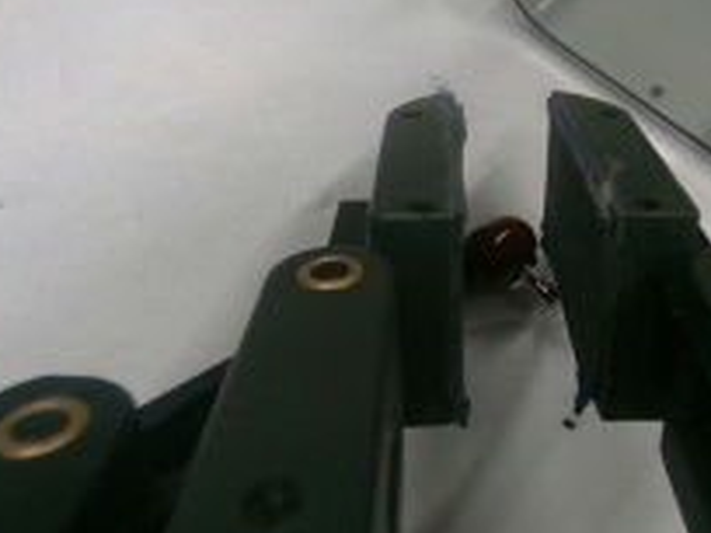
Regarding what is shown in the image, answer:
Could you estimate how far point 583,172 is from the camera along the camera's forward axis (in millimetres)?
84

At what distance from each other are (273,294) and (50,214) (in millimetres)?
53

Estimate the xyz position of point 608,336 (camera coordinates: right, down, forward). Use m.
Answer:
(0.027, 0.007, 0.077)

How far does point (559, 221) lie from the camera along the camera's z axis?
93 millimetres

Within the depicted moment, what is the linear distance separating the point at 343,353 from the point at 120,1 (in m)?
0.087

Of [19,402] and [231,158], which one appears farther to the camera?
[231,158]

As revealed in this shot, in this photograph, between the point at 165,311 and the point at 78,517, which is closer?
the point at 78,517

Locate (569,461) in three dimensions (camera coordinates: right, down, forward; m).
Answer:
(0.028, 0.025, 0.097)

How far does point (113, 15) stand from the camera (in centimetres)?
12.4

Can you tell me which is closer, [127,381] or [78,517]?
[78,517]

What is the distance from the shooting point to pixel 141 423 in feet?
0.215

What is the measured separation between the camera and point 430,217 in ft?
0.248

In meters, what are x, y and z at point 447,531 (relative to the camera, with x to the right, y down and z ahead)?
(0.012, 0.032, 0.095)

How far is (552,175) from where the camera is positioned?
0.313 ft

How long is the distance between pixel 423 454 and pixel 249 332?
0.039m

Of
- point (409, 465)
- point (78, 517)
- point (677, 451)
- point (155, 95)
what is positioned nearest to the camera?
point (78, 517)

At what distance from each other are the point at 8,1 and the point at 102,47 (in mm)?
18

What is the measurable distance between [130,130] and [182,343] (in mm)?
34

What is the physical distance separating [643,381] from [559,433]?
2.3cm

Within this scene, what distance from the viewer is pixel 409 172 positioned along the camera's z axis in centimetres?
8.4

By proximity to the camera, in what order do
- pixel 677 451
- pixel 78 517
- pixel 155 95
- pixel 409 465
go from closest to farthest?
pixel 78 517
pixel 677 451
pixel 409 465
pixel 155 95

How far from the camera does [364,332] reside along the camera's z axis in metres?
0.066

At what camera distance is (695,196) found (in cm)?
11.1
